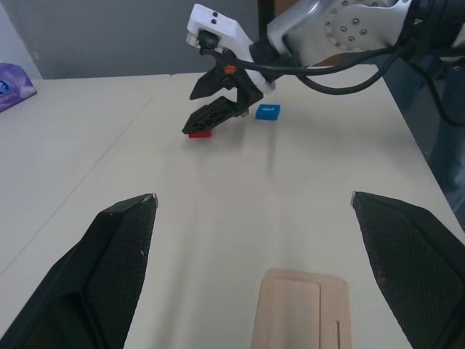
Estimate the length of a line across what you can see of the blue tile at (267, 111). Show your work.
True span ≈ 3.3 cm
Endpoints: (256, 111), (279, 113)
Span in pixels = √((279 - 256)² + (113 - 111)²) = 23 px
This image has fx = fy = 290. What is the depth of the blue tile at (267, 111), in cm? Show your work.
Distance from the camera = focal length × true span / span in pixels = 290 × 3.3 / 23 = 41.6 cm
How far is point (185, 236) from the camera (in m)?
0.275
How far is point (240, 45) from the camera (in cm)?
29.4
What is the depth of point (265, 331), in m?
0.199
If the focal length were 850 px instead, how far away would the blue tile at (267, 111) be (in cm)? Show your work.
Distance from the camera = focal length × true span / span in pixels = 850 × 3.3 / 23 = 122.0 cm
